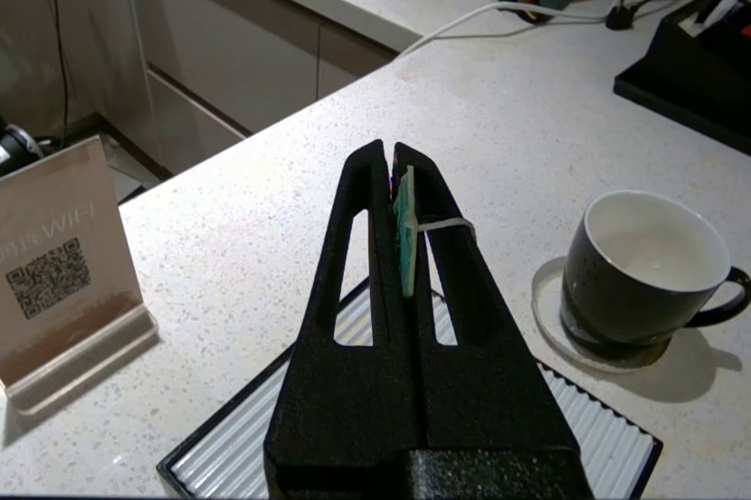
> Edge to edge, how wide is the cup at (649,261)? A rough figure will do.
108 mm.
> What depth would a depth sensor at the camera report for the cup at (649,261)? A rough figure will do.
419 mm.
